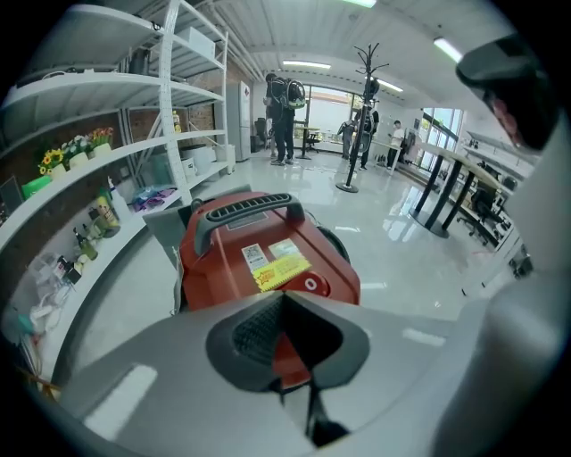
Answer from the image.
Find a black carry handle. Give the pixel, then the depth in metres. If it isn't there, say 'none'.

(250, 208), 0.13 meters

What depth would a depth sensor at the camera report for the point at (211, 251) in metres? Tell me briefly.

0.13 meters.

